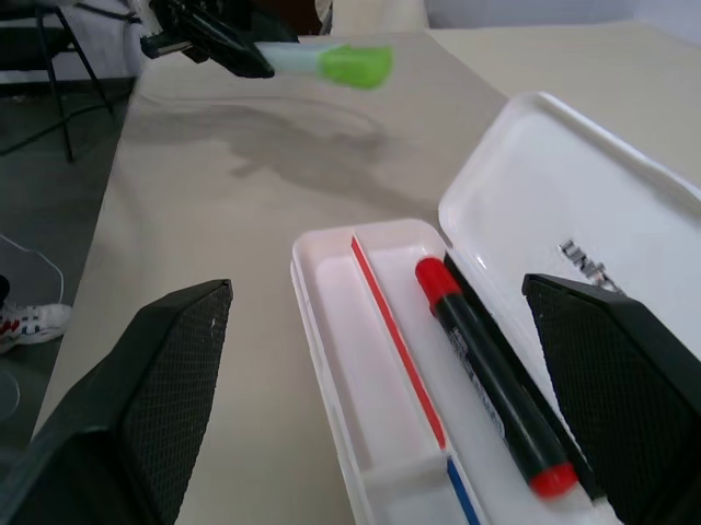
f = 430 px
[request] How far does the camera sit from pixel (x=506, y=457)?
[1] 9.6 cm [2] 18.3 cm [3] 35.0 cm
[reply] [2]
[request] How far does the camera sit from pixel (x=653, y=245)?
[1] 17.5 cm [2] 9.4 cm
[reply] [1]
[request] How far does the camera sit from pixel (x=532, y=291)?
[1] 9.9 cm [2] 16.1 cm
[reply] [1]
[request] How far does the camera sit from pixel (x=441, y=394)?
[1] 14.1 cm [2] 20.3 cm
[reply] [2]
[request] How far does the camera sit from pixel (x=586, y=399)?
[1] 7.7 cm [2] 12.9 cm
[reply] [1]
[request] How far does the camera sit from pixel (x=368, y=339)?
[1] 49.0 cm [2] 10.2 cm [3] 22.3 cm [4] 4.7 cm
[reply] [3]
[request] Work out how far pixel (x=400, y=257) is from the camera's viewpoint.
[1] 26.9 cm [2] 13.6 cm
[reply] [1]
